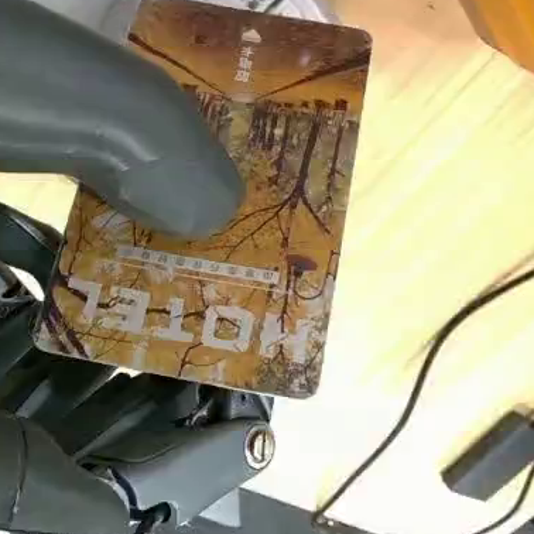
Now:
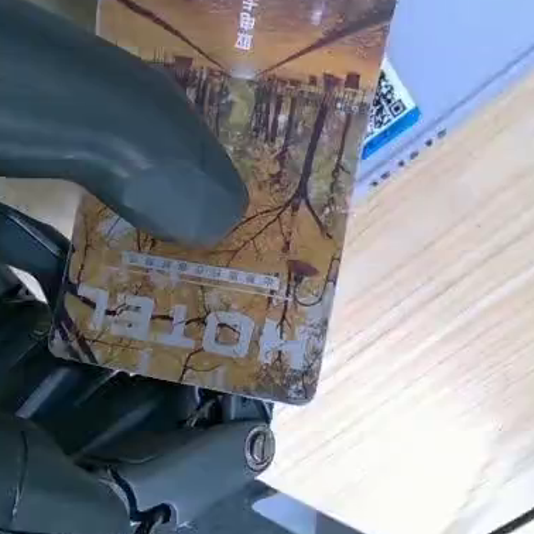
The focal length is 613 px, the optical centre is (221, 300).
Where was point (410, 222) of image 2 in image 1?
hidden
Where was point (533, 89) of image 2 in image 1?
hidden
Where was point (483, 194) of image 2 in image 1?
hidden
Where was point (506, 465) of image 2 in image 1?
[360, 415]
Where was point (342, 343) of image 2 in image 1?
hidden
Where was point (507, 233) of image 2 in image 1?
hidden
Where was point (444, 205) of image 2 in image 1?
hidden
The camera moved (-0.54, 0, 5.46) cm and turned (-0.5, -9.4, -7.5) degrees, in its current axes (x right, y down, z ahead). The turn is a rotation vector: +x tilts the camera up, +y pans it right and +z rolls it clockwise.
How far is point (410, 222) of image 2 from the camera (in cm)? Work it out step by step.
Match in image 1: hidden, so can't triangulate
Depth by eye ≈ 20.0 cm
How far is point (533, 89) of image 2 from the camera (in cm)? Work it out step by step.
Match in image 1: hidden, so can't triangulate
Depth by eye ≈ 17.7 cm
